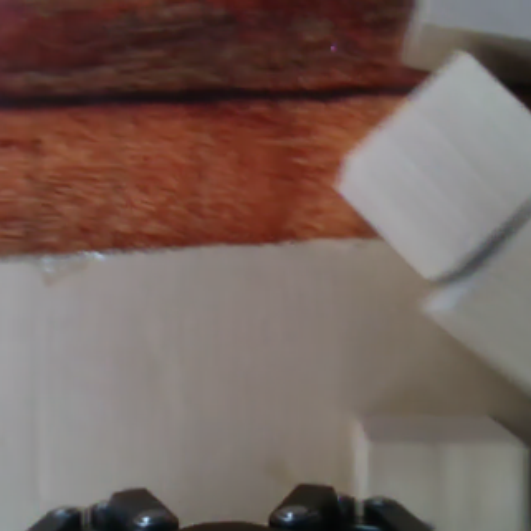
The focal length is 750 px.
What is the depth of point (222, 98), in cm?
35.1
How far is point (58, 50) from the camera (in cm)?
35.8
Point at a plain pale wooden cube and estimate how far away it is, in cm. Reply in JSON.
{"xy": [460, 157], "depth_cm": 28.2}
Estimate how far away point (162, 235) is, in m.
0.355
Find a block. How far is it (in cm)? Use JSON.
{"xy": [520, 33], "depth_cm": 28.1}
